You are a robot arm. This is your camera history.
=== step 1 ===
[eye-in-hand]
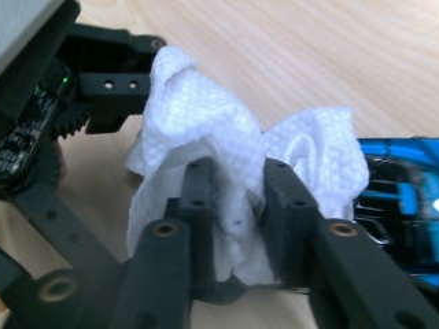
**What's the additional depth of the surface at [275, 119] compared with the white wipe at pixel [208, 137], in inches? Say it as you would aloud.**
three inches

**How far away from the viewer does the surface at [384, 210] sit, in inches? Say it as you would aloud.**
four inches

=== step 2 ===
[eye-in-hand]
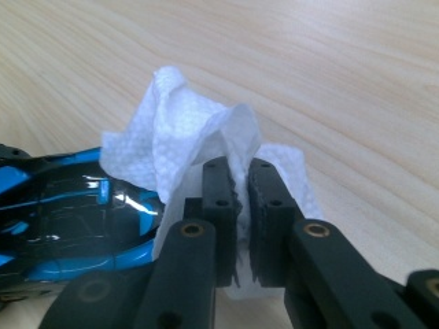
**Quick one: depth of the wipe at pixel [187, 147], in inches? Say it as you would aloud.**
four inches

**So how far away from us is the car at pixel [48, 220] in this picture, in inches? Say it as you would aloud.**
five inches

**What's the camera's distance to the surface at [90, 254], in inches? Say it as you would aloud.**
five inches

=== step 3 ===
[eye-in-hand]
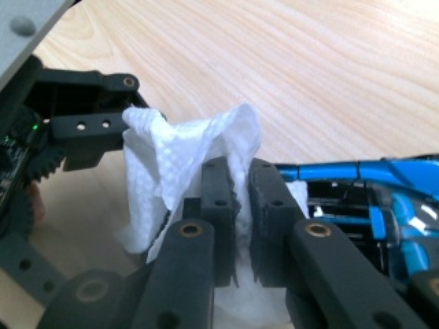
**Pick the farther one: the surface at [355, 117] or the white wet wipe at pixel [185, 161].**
the surface at [355, 117]

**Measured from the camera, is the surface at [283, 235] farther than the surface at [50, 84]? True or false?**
false

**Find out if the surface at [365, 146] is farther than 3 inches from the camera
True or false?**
true

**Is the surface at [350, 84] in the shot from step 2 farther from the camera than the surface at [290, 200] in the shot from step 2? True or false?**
true

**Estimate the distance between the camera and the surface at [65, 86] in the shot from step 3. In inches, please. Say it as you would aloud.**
five inches

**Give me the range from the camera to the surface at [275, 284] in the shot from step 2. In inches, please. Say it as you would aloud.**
three inches

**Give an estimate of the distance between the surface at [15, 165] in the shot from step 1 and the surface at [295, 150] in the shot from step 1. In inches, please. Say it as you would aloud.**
three inches

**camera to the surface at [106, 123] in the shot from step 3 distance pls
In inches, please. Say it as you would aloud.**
five inches

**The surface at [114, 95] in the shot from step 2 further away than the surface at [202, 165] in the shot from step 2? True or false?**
true

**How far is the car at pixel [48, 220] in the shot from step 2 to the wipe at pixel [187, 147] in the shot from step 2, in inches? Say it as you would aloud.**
three inches

